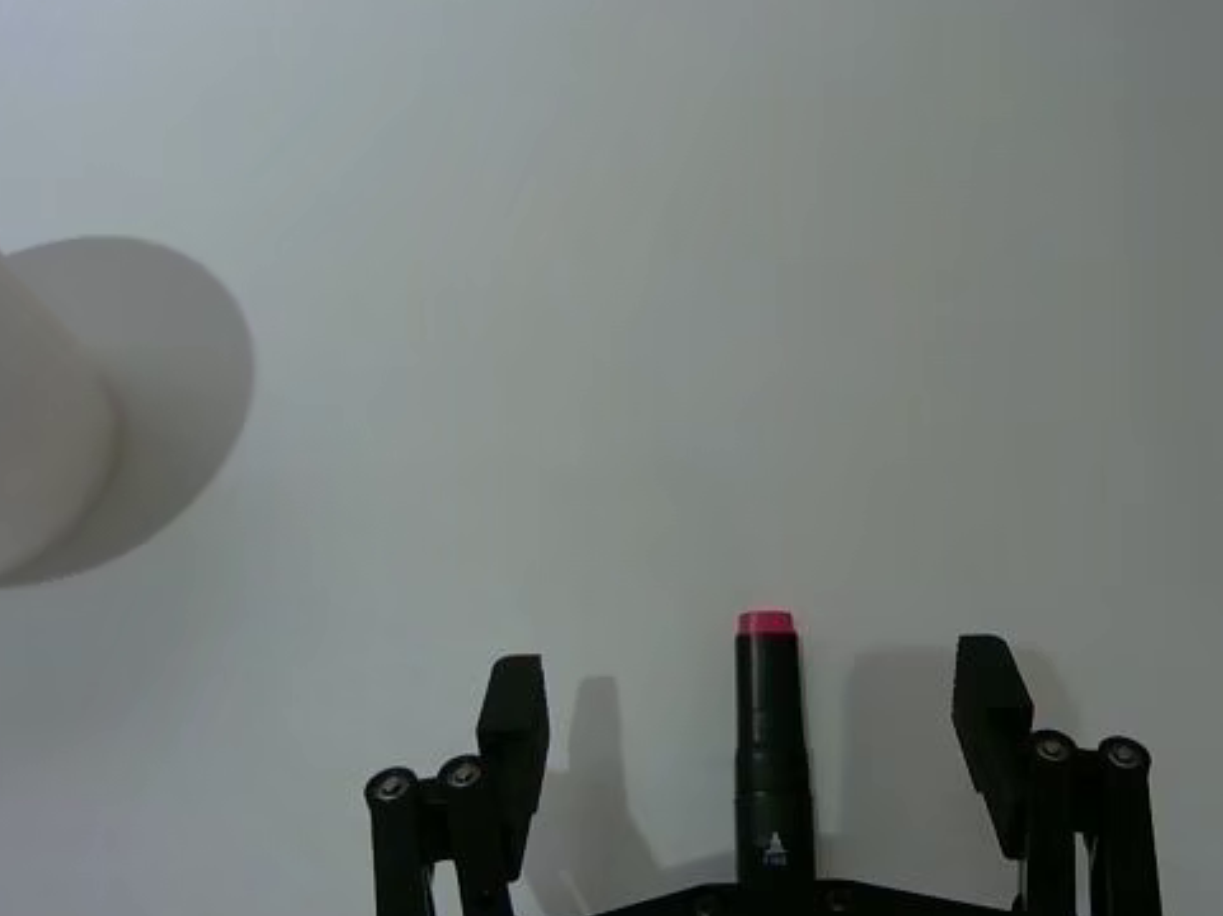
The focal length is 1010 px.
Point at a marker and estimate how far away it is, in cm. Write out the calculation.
Pixel: (774, 774)
Edges: (739, 750), (805, 747)
Size in pixels = sqrt((805 - 739)^2 + (750 - 747)^2) = 66 px
Actual size: about 1.4 cm
Depth = focal length * actual size / size in pixels = 1010 * 1.4 / 66 = 21.4 cm
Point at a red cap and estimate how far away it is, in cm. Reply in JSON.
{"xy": [758, 622], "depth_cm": 21.9}
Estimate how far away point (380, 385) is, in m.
0.254
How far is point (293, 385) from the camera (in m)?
0.253
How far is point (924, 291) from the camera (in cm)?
27.3
